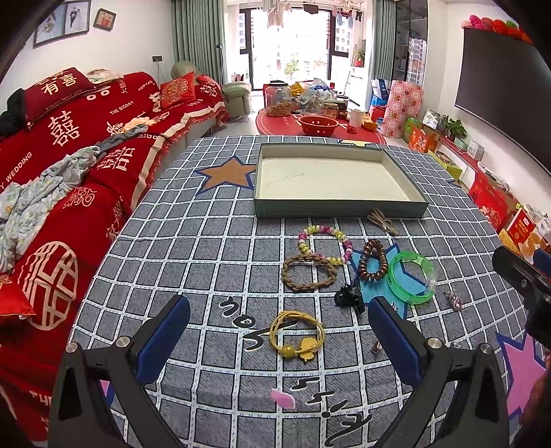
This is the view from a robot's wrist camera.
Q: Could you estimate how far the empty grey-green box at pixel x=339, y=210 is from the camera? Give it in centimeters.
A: 29.9 cm.
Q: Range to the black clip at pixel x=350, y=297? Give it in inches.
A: 8.1 in.
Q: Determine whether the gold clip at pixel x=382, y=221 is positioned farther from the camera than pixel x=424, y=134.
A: No.
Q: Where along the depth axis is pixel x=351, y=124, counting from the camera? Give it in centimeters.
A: 103.6 cm.
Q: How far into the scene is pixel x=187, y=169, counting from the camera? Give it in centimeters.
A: 43.3 cm.
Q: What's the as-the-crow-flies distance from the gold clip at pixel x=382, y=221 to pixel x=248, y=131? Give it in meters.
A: 2.242 m.
